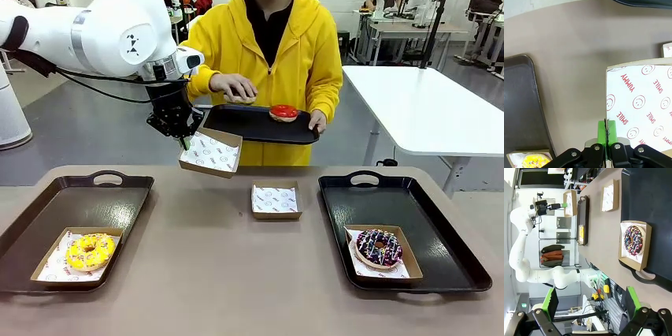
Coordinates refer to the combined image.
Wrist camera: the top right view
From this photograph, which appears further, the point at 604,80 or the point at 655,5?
the point at 604,80

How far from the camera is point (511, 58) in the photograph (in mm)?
308

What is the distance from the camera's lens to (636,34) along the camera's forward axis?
1.047 feet

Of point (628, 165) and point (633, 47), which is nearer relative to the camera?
point (628, 165)

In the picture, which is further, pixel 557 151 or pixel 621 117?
pixel 557 151

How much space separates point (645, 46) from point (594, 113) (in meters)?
0.198

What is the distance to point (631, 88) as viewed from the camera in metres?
0.152

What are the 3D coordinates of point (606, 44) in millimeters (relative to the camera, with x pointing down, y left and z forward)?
(-89, -39, 324)

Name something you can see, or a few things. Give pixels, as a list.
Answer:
- box (655, 102)

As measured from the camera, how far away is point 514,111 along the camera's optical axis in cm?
34.6

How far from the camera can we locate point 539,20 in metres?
0.317

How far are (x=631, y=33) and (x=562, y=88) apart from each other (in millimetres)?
202

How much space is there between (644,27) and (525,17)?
0.941 ft

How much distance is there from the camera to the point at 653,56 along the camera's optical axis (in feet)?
1.069

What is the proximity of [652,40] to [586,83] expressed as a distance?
185mm

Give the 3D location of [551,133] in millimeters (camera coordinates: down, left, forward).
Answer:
(122, 94, 357)

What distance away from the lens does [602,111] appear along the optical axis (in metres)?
0.346

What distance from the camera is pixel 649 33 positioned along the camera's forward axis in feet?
1.043
